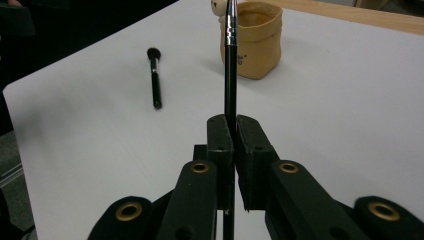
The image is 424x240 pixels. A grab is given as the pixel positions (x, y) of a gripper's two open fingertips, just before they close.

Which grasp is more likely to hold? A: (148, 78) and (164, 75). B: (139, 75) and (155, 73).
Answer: A

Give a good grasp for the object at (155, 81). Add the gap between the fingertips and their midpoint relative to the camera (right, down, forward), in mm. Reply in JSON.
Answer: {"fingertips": [[146, 80], [166, 75]], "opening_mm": 33, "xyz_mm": [-87, -66, 344]}

